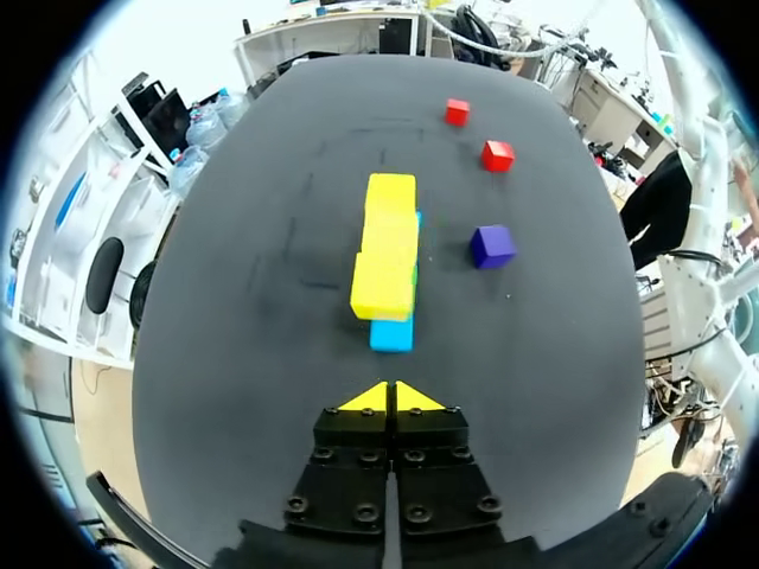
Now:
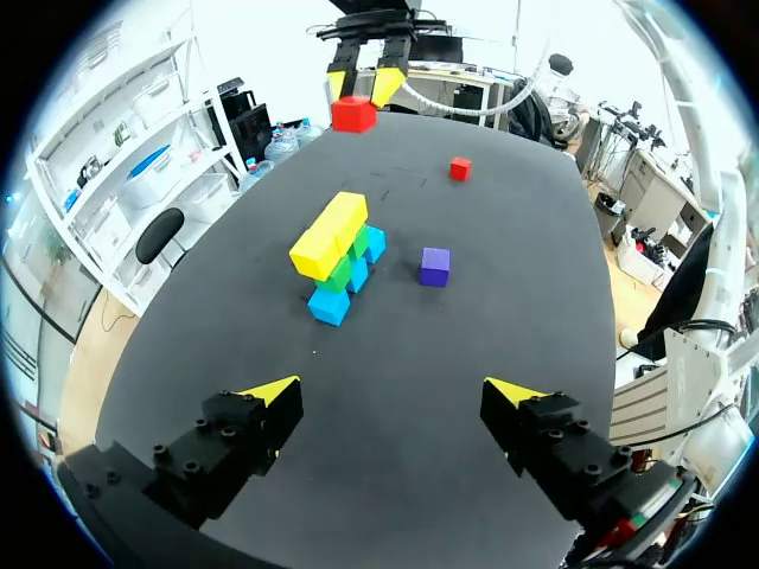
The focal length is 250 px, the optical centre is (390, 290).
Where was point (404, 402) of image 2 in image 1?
[507, 406]
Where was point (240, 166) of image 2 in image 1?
[164, 162]
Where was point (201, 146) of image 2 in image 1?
[118, 158]
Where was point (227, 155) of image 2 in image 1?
[148, 157]
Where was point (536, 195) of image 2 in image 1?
[536, 135]
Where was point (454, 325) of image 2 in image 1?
[526, 309]
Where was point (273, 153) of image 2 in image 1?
[195, 136]
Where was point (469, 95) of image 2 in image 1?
[395, 28]
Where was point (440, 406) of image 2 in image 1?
[536, 396]
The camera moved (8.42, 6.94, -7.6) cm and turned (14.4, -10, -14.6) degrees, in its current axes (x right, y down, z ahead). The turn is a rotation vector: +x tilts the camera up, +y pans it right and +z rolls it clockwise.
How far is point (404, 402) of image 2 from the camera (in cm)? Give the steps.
In image 1: (507, 406)
Lens distortion: too large to triangulate
Depth ≈ 21.1 cm
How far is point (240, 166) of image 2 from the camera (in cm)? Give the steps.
In image 1: (164, 162)
Lens distortion: too large to triangulate
Depth ≈ 130.1 cm
